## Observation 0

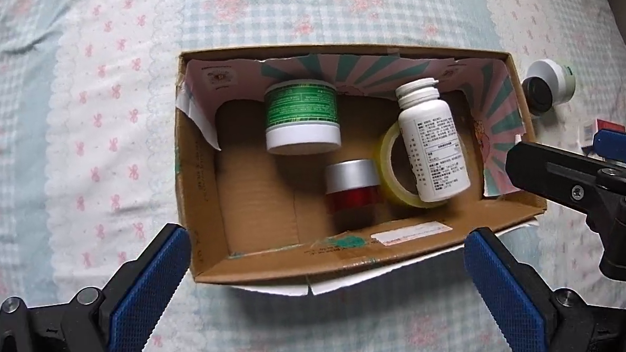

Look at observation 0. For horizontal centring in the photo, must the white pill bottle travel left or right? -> left
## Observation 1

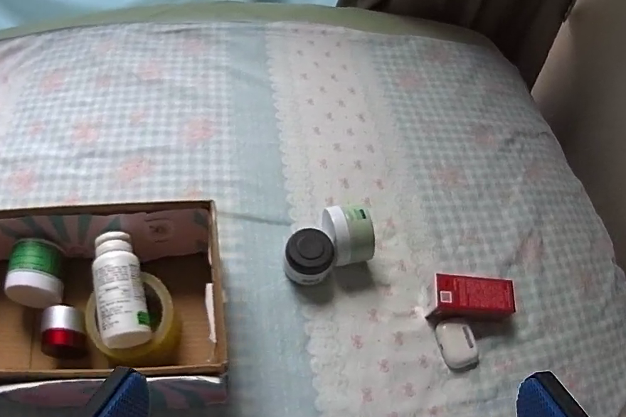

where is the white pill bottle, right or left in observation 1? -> left
